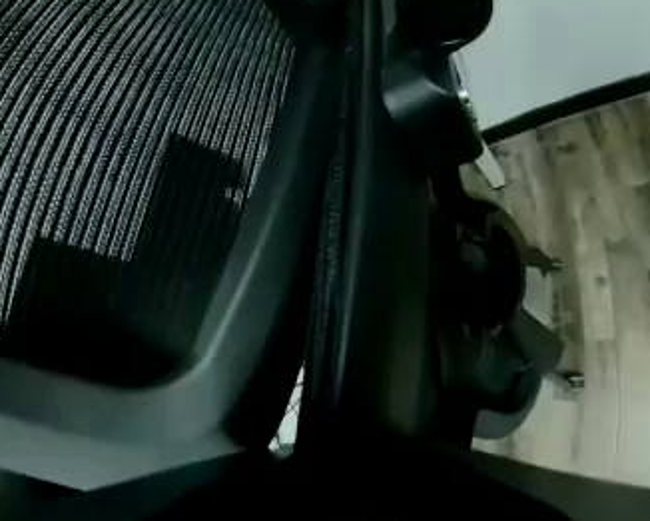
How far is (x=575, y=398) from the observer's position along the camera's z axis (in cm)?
63.4

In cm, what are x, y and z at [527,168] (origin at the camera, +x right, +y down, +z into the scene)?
(70.1, -33.9, 91.6)

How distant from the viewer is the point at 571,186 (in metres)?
0.790

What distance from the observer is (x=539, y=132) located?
90.1 cm

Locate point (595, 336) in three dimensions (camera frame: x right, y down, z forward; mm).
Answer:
(768, 200, 650)

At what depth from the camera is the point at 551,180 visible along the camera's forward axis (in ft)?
2.769

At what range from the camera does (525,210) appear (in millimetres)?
898

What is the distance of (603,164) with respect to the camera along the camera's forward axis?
71.9 centimetres

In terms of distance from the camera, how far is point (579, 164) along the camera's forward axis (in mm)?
778

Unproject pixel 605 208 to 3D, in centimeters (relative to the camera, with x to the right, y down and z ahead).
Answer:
(83.9, -18.0, 69.9)

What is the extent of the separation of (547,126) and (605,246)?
0.478m

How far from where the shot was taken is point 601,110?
0.737m

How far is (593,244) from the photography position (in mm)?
716
